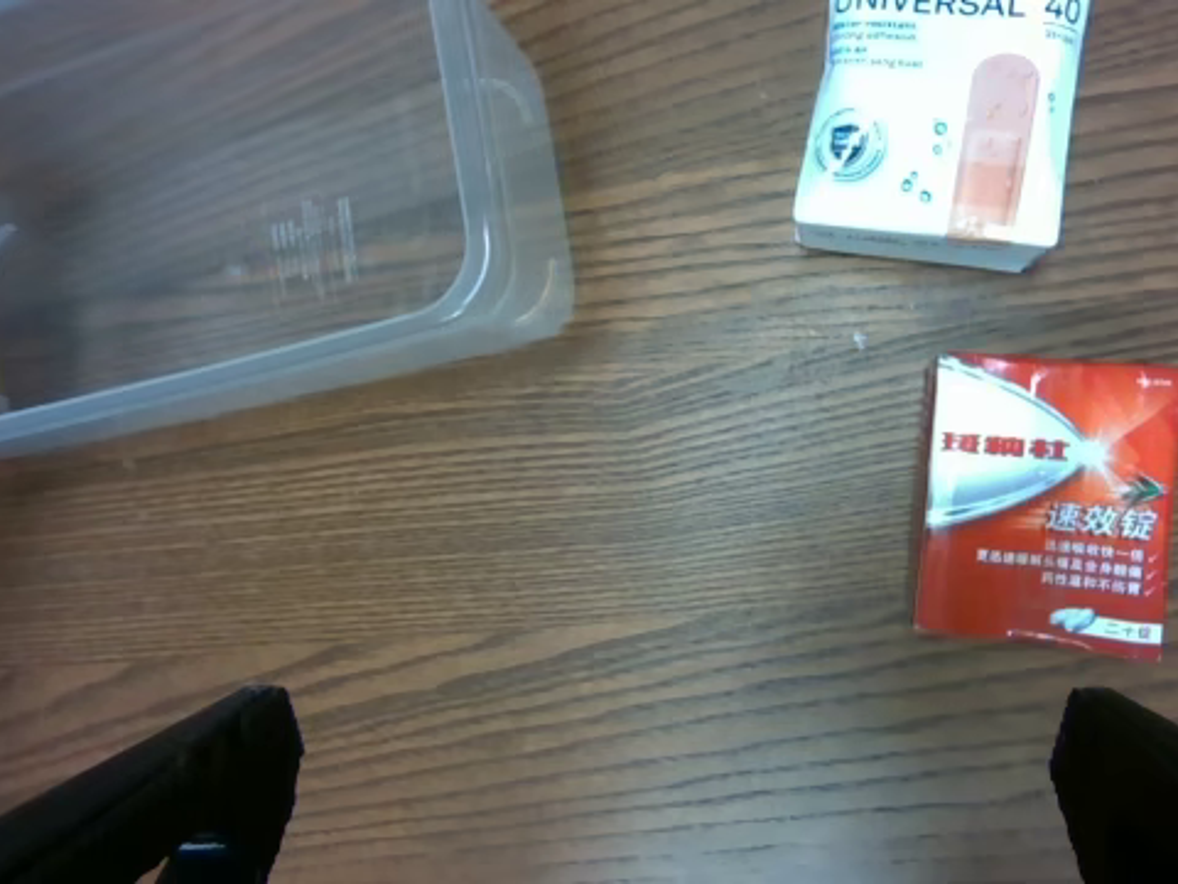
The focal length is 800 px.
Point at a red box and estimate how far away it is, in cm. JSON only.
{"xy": [1051, 445], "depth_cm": 23.6}
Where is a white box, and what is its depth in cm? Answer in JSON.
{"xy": [931, 182], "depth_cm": 23.8}
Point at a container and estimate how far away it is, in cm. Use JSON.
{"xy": [234, 182], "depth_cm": 34.0}
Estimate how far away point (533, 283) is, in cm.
26.3
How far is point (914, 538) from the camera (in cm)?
27.5
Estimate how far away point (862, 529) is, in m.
0.28
